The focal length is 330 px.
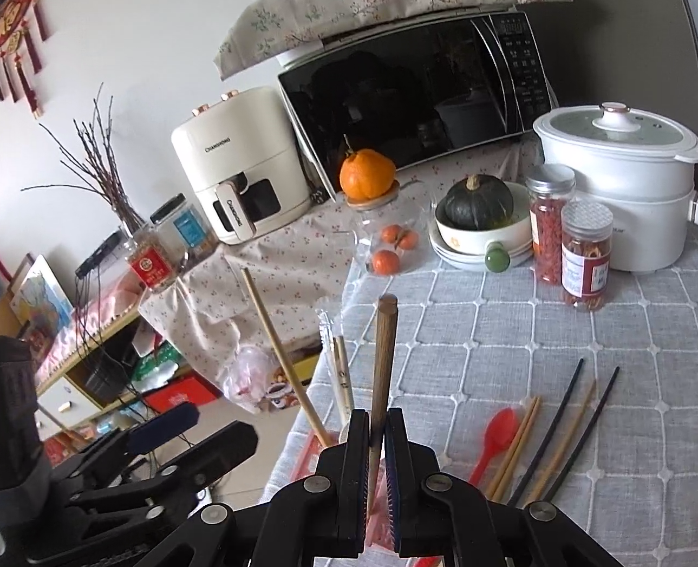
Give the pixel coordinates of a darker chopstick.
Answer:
(383,358)

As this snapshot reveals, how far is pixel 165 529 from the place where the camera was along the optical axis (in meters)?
0.081

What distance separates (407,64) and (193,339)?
732 mm

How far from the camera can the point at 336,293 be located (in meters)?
0.715

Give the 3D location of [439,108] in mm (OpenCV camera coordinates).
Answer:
(143, -303, 496)

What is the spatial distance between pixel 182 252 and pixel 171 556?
72.8cm

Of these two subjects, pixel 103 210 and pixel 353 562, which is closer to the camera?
pixel 353 562

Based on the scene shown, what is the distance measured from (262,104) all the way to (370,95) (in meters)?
0.213

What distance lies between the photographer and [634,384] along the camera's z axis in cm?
22.4

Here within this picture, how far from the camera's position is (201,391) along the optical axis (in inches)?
36.87

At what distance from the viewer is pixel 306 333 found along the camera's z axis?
0.698 meters

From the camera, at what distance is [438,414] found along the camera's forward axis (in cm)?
30.4

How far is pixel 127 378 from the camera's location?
81.3 centimetres

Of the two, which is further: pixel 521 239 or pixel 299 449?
pixel 521 239

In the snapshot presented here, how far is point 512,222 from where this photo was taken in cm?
39.8

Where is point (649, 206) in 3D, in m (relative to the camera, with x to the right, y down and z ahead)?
(0.320, -0.102, 0.248)

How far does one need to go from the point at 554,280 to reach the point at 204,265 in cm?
64.2
